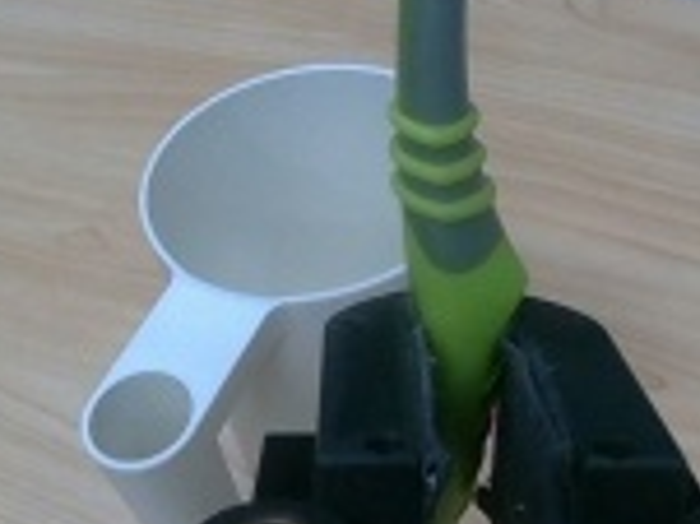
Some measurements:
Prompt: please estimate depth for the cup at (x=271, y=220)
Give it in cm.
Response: 26.1 cm.

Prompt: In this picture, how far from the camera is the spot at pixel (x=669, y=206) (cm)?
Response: 33.4 cm.

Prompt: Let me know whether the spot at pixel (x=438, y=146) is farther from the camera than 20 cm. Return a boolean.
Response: False

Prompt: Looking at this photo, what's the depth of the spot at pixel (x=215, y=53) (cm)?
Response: 42.2 cm.

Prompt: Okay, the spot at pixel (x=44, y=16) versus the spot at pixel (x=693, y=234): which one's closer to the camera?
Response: The spot at pixel (x=693, y=234).

